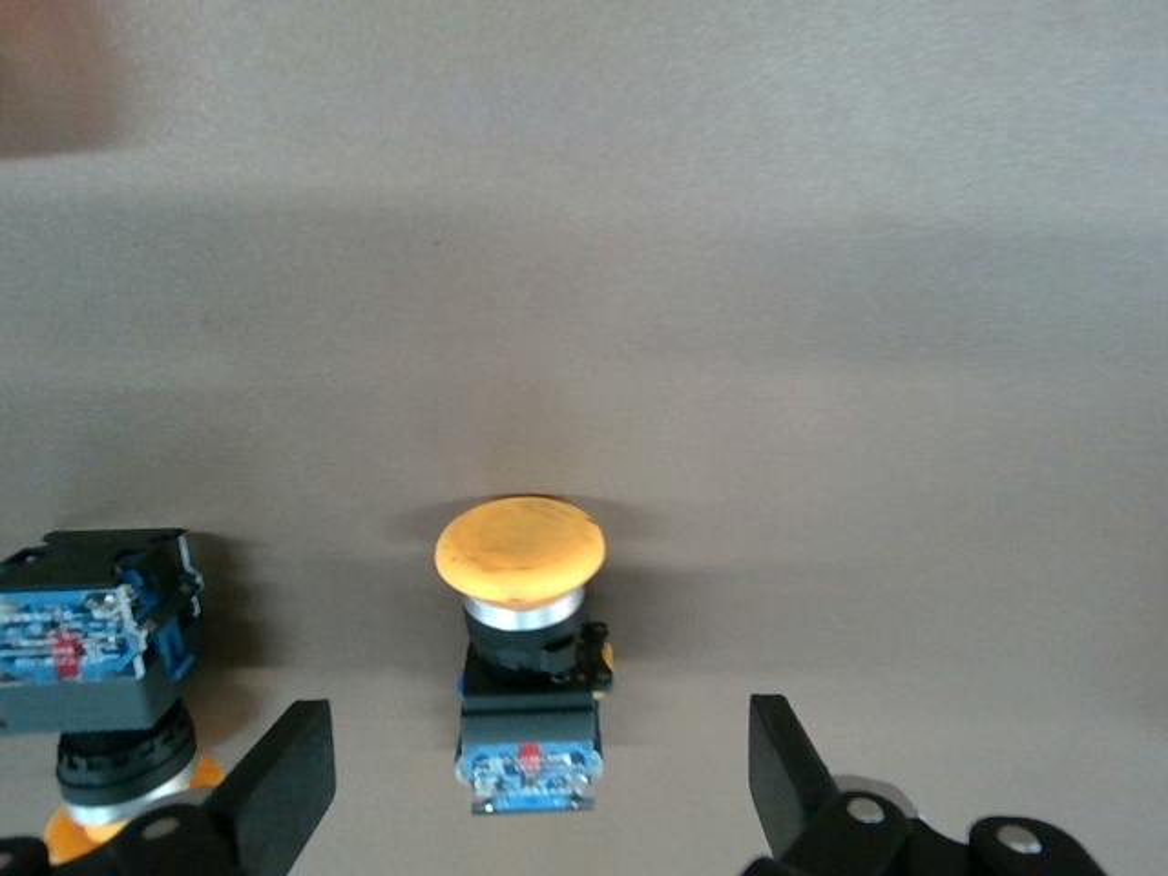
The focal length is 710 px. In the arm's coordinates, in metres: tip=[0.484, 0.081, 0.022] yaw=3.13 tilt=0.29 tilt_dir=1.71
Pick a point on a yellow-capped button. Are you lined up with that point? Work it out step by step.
Yellow-capped button: at (521, 630)
Going straight down, the gripper lands at: (545, 702)
Offset right in the image ≈ -0.005 m
Offset up in the image ≈ 0.022 m
Image right, in the arm's axes = (cos(yaw), sin(yaw)) = (cos(3.13), sin(3.13)) = (-1.000, 0.012)
Image up, in the arm's axes = (-sin(yaw), cos(yaw)) = (-0.012, -1.000)
Move = offset right × image right + offset up × image up = -0.005 × (-1.000, 0.012) + 0.022 × (-0.012, -1.000) = (0.005, -0.022) m
Target = tip + move = (0.484, 0.081) + (0.005, -0.022) = (0.489, 0.059) m
Length of the move = √(0.005² + (-0.022)²) = 0.023 m
Lined up (within 0.02 m)? 0.023 ≥ 0.02, so no
